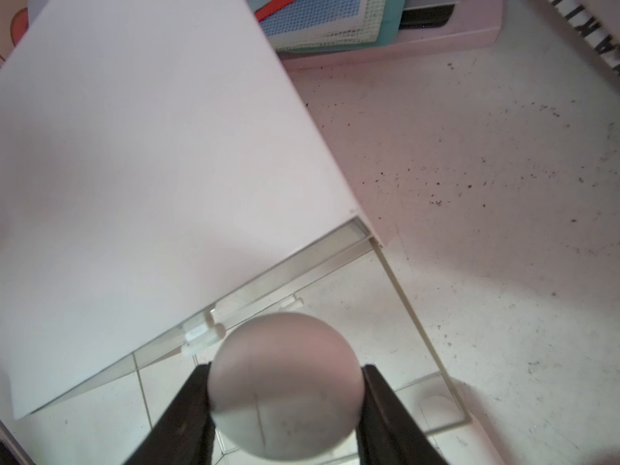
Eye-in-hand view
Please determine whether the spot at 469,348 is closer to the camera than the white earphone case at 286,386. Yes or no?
no
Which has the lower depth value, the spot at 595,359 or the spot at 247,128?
the spot at 247,128
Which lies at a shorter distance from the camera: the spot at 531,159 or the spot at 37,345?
the spot at 37,345
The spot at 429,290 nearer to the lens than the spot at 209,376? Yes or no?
no
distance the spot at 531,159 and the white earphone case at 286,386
about 197 mm
